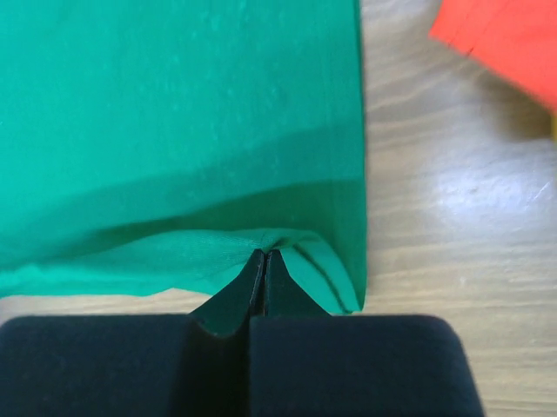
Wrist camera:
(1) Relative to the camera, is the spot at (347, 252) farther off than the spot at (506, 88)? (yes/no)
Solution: Yes
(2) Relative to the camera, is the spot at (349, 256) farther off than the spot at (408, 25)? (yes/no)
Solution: Yes
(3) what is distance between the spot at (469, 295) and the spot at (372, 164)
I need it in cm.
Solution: About 9.8 cm
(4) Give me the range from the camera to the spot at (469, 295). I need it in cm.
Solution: About 19.9 cm
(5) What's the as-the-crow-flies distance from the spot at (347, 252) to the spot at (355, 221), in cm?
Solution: About 2.2 cm
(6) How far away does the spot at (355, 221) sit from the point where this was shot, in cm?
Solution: About 20.1 cm
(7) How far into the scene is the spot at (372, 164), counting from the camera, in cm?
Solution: About 18.7 cm
